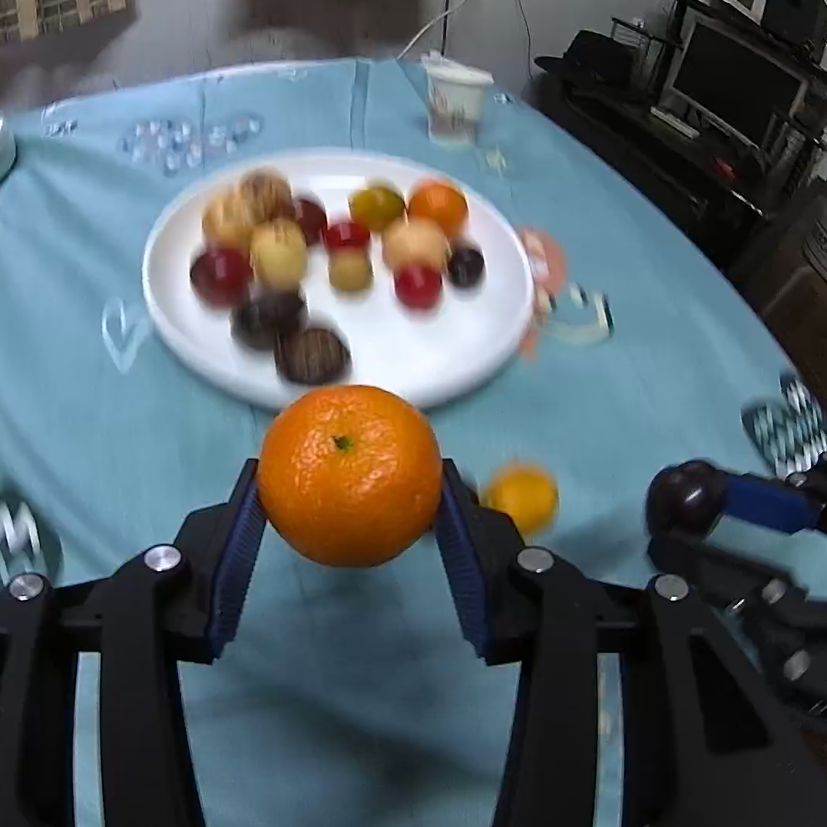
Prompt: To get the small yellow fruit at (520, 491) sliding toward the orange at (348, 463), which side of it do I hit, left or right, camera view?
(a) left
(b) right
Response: b

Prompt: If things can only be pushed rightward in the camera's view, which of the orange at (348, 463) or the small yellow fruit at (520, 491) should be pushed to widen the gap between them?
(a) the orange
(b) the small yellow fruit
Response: b

